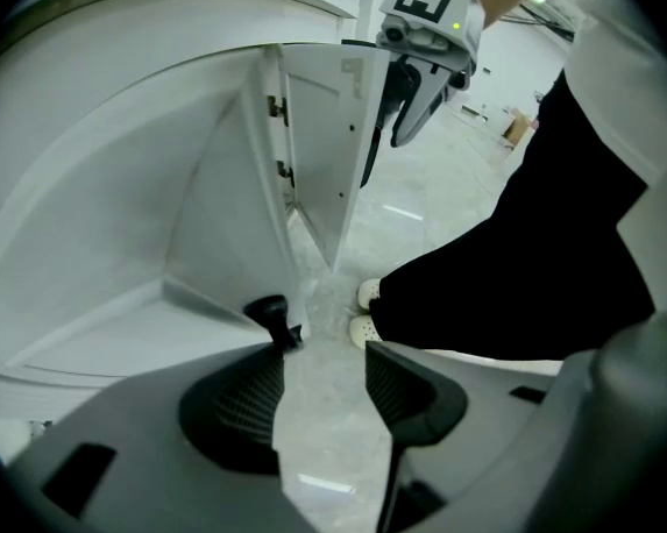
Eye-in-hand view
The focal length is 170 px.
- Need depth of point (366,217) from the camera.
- 84.1 centimeters.
